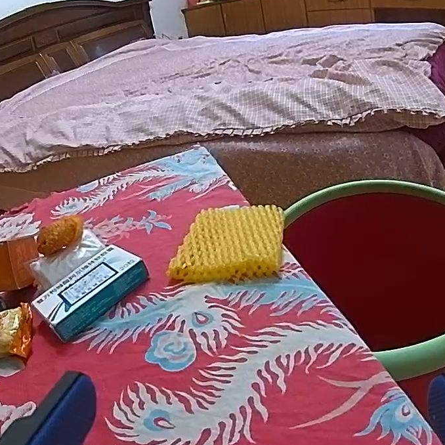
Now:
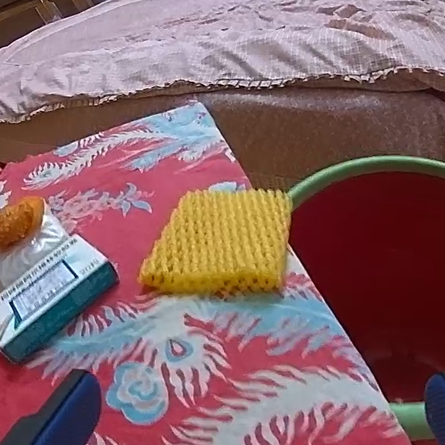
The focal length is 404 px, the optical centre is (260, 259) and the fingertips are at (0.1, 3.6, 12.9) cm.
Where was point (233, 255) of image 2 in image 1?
[241, 250]
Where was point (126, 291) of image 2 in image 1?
[156, 284]
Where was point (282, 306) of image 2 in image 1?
[281, 285]
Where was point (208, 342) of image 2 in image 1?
[225, 312]
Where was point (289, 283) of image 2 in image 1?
[285, 269]
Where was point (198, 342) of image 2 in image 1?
[217, 312]
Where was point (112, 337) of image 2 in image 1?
[147, 315]
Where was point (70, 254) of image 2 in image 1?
[109, 257]
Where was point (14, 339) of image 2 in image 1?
[64, 320]
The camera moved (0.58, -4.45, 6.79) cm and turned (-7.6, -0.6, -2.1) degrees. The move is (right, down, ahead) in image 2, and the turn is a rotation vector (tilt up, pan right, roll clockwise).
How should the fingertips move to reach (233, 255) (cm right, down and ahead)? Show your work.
Match in image 1: (241, 250)
Lens distortion: small
Without the rotation = (241, 250) rotated by (7.6, 0.6, 2.1) degrees = (246, 195)
Disparity in y = 195 − 255 = -60 px
Pixels from centre = 195 − 259 = -64 px
Depth = (focal length × move down − pixels from centre × move ahead) ÷ disparity = (404 × (-4.45) − (-64) × 6.79) ÷ (-60) = (-1797.8 − (-434.56)) ÷ (-60) = -1363.24 ÷ (-60) = 22.7 cm
Right of the camera = (x − centre x) × depth ÷ focal length = (233 − 260) × 22.7 ÷ 404 = -1.5 cm
Down from the camera = (y − centre y) × depth ÷ focal length = (255 − 259) × 22.7 ÷ 404 = -0.2 cm
Offset = (right, down, depth) − fingertips = (-1.5, -0.2, 22.7) − (0.1, 3.6, 12.9) = (-1.6, -3.8, 9.8) cm
Is that point where the fingertips would close? no
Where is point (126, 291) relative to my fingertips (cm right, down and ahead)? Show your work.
Match in image 1: (156, 284)
Lens distortion: small
Without the rotation = (156, 284) rotated by (7.6, 0.6, 2.1) degrees = (161, 227)
Disparity in y = 227 − 291 = -64 px
Pixels from centre = 227 − 259 = -32 px
Depth = (focal length × move down − pixels from centre × move ahead) ÷ disparity = (404 × (-4.45) − (-32) × 6.79) ÷ (-64) = (-1797.8 − (-217.28)) ÷ (-64) = -1580.52 ÷ (-64) = 24.7 cm
Right of the camera ≈ -8.5 cm
Down from the camera ≈ 2.0 cm
Offset = (right, down, depth) − fingertips = (-8.5, 2.0, 24.7) − (0.1, 3.6, 12.9) = (-8.6, -1.6, 11.8) cm
Is that point where the fingertips would close? no
